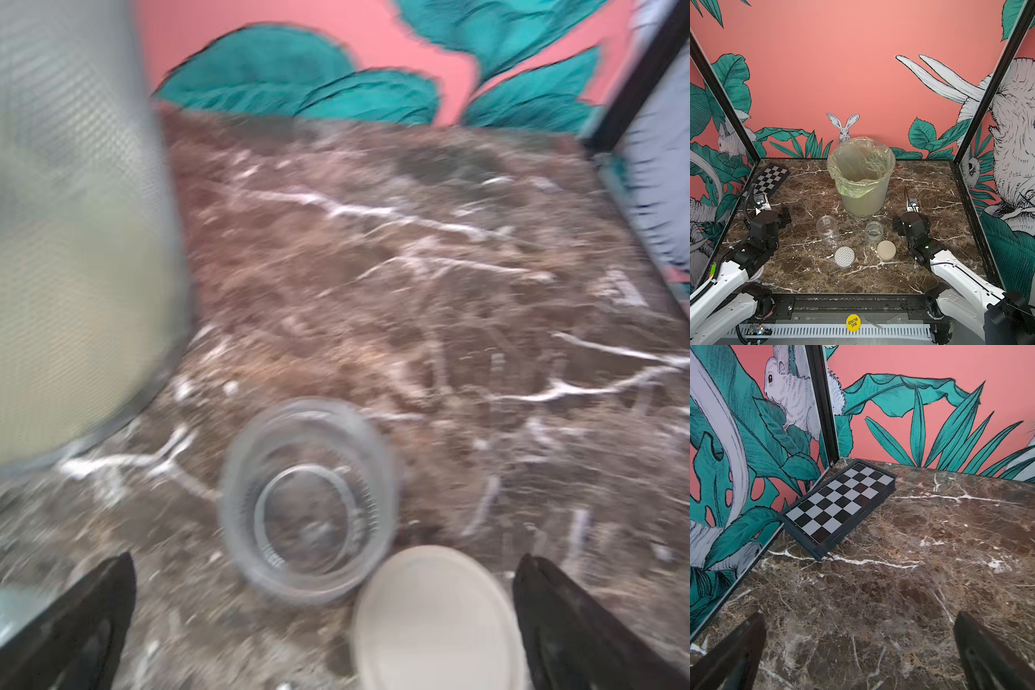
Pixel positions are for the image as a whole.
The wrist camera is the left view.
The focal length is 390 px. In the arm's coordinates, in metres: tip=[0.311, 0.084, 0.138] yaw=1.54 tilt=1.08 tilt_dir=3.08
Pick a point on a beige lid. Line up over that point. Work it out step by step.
Beige lid: pixel (437, 621)
Spot straight below the gripper: (310, 613)
Offset right in the image ≈ 0.060 m
Offset up in the image ≈ -0.003 m
Image right, in the arm's axes = (cos(yaw), sin(yaw)) = (cos(1.54), sin(1.54)) = (0.031, 1.000)
Image up, in the arm's axes = (-sin(yaw), cos(yaw)) = (-1.000, 0.031)
Move = offset right * image right + offset up * image up = 0.060 * (0.031, 1.000) + (-0.003) * (-1.000, 0.031) = (0.005, 0.060) m
Goal = tip + move = (0.311, 0.084) + (0.005, 0.060) = (0.316, 0.144) m
Distance to move = sqrt(0.005^2 + 0.060^2) = 0.060 m
Lined up to begin with (within 0.02 m)? 0.060 >= 0.02, so no
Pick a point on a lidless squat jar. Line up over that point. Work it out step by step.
Lidless squat jar: pixel (305, 502)
Spot straight below the gripper: (310, 613)
Offset right in the image ≈ -0.004 m
Offset up in the image ≈ 0.052 m
Image right, in the arm's axes = (cos(yaw), sin(yaw)) = (cos(1.54), sin(1.54)) = (0.031, 1.000)
Image up, in the arm's axes = (-sin(yaw), cos(yaw)) = (-1.000, 0.031)
Move = offset right * image right + offset up * image up = -0.004 * (0.031, 1.000) + 0.052 * (-1.000, 0.031) = (-0.052, -0.002) m
Goal = tip + move = (0.311, 0.084) + (-0.052, -0.002) = (0.259, 0.082) m
Distance to move = sqrt((-0.052)^2 + (-0.002)^2) = 0.052 m
Lined up to begin with (within 0.02 m)? 0.052 >= 0.02, so no
